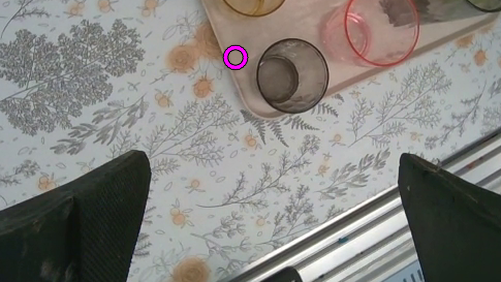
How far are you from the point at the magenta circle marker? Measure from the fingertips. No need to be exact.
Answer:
322 mm
